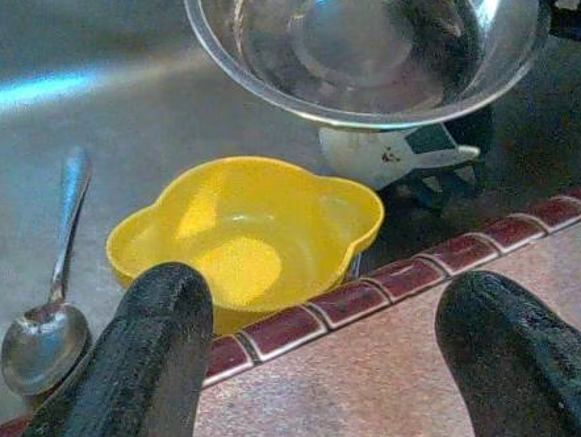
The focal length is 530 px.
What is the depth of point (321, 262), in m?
0.288
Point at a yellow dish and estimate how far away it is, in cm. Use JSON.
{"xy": [272, 232], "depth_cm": 29.5}
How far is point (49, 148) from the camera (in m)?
0.363
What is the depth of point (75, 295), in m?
0.297
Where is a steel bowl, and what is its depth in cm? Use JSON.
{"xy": [362, 36], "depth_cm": 22.5}
